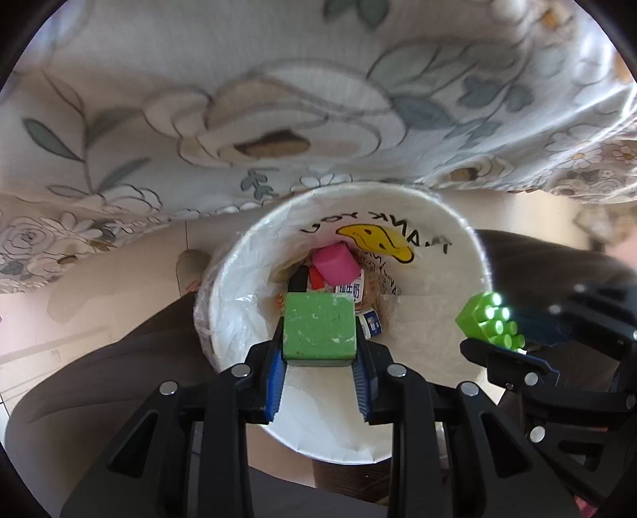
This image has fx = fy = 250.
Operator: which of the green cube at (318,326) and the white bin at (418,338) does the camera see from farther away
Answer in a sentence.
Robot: For the green cube at (318,326) versus the white bin at (418,338), the deeper object is the white bin.
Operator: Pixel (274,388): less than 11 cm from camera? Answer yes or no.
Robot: Yes
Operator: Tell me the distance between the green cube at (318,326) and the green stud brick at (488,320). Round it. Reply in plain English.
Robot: Straight-line distance, the green cube at (318,326) to the green stud brick at (488,320): 9 cm.
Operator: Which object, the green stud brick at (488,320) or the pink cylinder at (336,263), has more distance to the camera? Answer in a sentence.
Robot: Given the green stud brick at (488,320) and the pink cylinder at (336,263), the farther one from the lens is the pink cylinder.
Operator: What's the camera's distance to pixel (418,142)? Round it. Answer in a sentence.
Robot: Pixel (418,142) is at a depth of 10 cm.
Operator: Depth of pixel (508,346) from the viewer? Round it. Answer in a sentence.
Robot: Measured from the camera, pixel (508,346) is 9 cm away.
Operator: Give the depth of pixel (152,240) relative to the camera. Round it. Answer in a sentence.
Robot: From the viewpoint of this photo, pixel (152,240) is 41 cm away.
